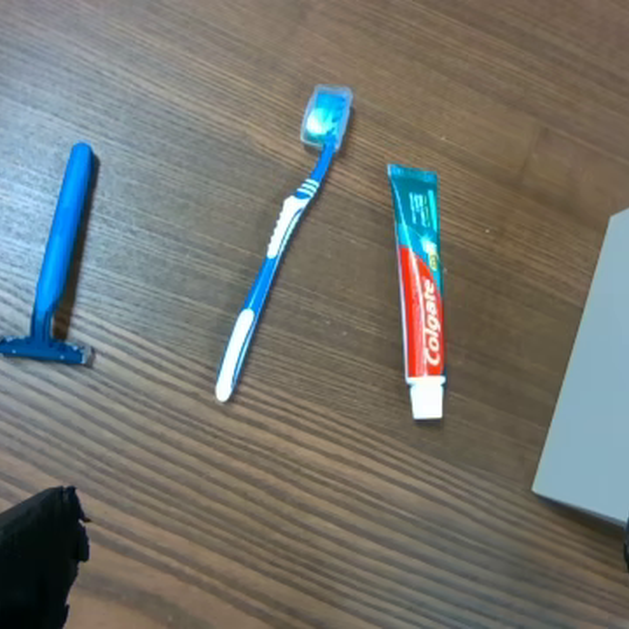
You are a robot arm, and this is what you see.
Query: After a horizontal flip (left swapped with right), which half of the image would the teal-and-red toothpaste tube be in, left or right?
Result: left
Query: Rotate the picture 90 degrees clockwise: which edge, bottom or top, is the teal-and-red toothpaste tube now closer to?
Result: bottom
